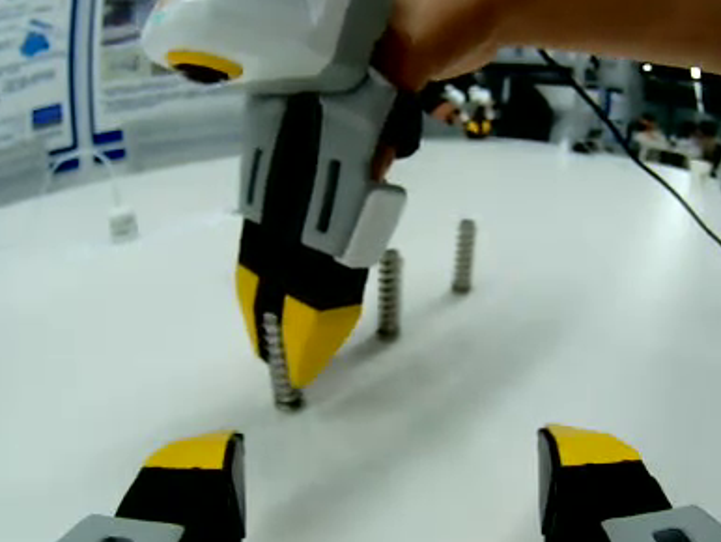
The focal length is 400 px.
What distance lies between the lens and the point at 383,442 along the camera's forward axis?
0.174 metres

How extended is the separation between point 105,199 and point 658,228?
3.168 feet

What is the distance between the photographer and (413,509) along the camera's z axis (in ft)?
0.453

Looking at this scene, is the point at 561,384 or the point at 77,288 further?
the point at 77,288

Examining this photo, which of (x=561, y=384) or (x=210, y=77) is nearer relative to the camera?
(x=210, y=77)

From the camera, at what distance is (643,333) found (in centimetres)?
23.7

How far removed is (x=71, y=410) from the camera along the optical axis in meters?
0.173

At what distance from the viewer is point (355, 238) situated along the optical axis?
137 mm

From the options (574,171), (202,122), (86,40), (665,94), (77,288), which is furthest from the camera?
(665,94)

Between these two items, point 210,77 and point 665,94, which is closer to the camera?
point 210,77

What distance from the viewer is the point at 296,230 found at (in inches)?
6.65

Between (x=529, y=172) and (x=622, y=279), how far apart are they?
57.3 cm

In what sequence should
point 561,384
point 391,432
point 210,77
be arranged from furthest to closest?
1. point 561,384
2. point 391,432
3. point 210,77

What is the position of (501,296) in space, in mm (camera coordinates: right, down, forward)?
(112, 21, 301)

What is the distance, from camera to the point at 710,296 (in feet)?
0.908

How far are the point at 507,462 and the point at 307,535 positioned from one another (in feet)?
0.304

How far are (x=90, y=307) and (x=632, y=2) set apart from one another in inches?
16.23

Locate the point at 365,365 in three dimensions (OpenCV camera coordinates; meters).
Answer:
(0.002, 0.055, 0.228)

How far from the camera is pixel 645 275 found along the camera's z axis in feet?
1.073

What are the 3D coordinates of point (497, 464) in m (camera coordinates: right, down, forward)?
(0.060, 0.088, 0.156)

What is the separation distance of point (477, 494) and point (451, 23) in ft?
0.618

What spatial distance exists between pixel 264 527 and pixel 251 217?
13.4 centimetres

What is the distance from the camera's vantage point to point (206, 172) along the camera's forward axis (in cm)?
82.5
